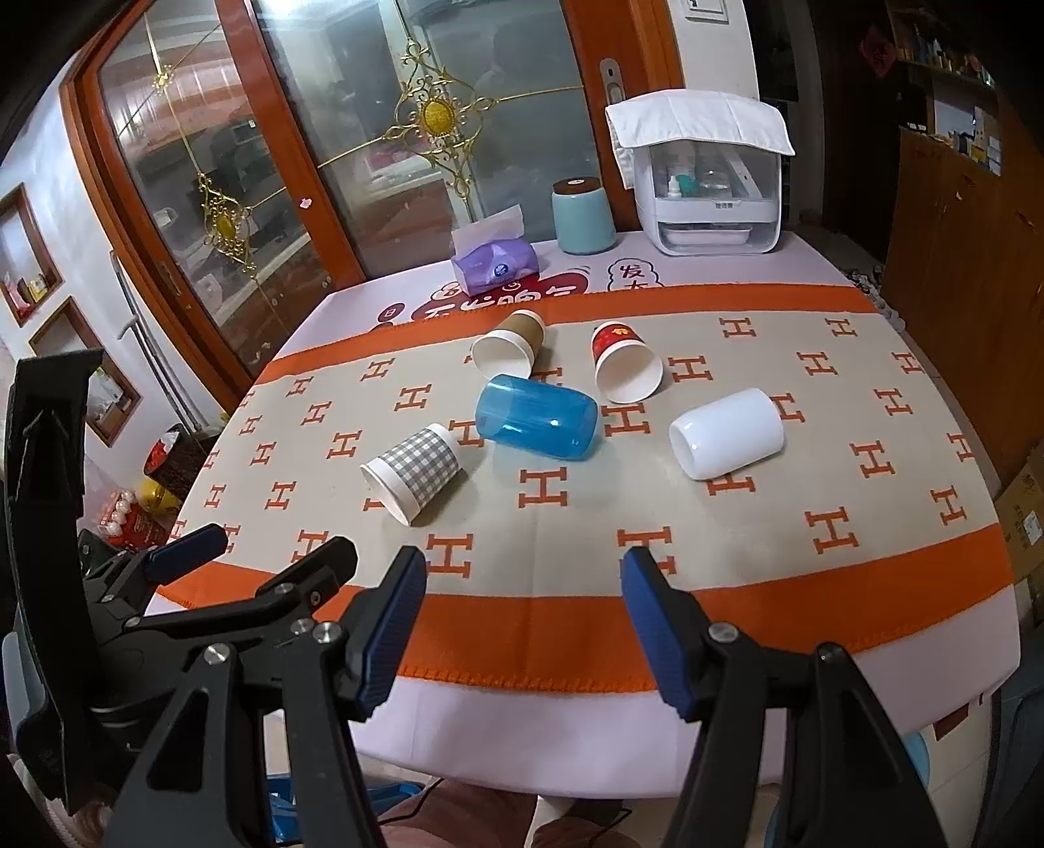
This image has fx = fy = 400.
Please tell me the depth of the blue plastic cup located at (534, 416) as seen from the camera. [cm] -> Approximately 37 centimetres
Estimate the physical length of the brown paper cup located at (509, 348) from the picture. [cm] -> Approximately 10 centimetres
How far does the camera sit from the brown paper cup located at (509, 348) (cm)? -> Approximately 44 centimetres
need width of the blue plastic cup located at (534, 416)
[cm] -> Approximately 7 centimetres
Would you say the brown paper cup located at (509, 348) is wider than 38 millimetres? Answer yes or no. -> Yes
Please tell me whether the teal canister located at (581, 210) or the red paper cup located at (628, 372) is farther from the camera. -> The teal canister
